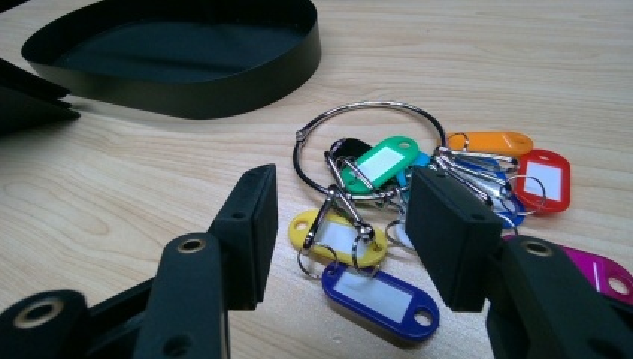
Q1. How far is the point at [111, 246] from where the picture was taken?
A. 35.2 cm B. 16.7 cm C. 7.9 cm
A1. B. 16.7 cm

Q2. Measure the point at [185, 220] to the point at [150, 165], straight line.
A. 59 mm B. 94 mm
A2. A. 59 mm

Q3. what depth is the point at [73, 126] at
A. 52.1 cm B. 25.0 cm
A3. B. 25.0 cm

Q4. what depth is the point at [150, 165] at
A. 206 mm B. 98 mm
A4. A. 206 mm

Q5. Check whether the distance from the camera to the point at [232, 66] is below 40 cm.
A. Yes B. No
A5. A. Yes

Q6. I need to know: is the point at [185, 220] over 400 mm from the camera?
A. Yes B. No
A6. B. No

